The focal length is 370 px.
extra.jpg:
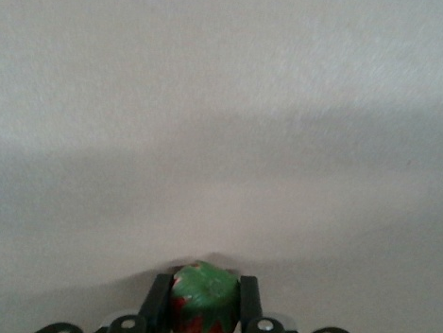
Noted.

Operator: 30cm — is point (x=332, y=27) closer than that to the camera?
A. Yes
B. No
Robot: A
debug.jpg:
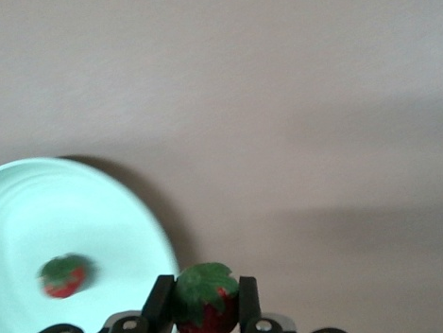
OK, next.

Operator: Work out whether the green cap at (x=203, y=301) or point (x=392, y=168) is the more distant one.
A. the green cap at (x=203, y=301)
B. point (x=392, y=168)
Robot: B
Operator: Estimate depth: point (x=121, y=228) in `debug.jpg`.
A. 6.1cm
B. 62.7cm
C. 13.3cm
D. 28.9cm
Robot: D
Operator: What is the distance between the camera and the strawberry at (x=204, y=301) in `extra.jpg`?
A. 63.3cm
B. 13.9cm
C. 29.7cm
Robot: B
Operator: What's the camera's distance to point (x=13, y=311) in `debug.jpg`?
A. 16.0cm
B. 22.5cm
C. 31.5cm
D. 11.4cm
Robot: C
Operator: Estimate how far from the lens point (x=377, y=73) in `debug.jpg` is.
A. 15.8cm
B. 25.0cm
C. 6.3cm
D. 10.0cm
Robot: B
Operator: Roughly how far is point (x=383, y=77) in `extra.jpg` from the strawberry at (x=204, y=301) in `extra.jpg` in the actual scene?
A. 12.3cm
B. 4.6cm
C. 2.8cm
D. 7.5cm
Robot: A
